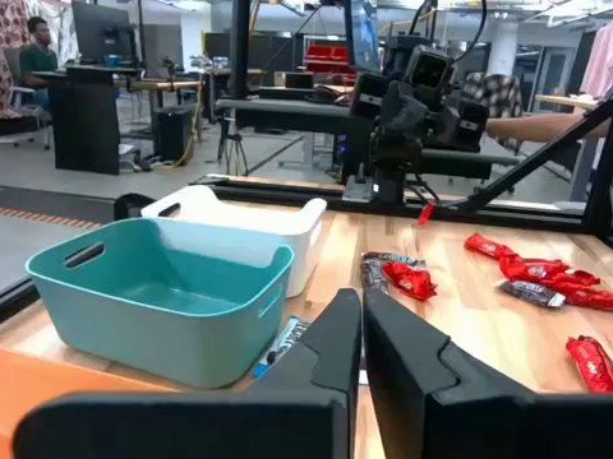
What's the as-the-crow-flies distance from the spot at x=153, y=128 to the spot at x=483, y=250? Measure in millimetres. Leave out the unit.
4429
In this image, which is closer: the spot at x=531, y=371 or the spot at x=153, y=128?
spot at x=531, y=371
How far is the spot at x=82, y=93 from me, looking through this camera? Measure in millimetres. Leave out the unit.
3818
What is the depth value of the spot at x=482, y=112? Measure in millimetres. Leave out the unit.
555
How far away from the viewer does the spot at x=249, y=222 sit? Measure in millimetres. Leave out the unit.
573
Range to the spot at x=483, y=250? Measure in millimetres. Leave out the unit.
587
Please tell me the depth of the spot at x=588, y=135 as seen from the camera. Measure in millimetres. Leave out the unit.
682
